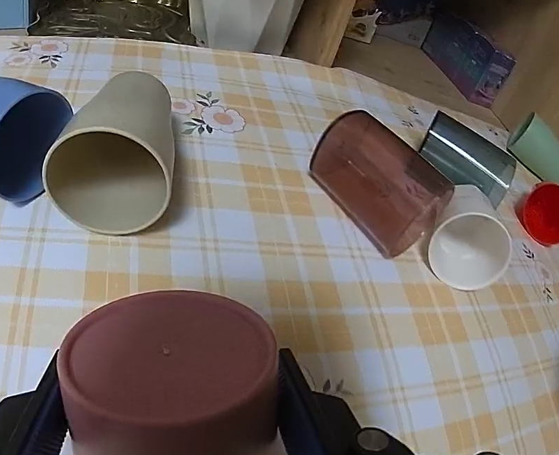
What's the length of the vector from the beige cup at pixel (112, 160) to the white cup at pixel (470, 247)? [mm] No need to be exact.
roughly 274 millimetres
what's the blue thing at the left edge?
it's a blue cup lying on its side.
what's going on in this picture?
a gripper is holding an upside-down reddish-brown cup over a checked, flowery tablecloth with several other cups lying on their sides.
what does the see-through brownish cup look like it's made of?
clear tinted plastic or glass
